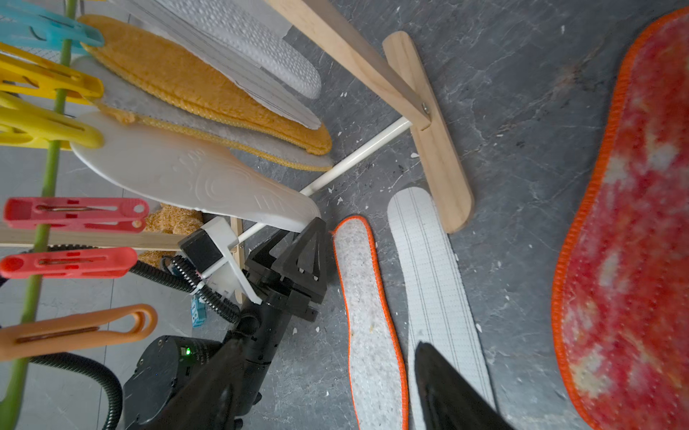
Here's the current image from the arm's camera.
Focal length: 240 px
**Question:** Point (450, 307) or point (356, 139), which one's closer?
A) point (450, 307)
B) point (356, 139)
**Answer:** A

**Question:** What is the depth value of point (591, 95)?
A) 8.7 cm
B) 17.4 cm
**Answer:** B

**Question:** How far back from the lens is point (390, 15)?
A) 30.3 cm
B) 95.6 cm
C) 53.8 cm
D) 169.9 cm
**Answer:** A

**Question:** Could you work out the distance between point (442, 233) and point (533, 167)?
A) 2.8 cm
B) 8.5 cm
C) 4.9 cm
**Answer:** B

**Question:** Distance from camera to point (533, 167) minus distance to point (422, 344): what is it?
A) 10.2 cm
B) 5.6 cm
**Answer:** A

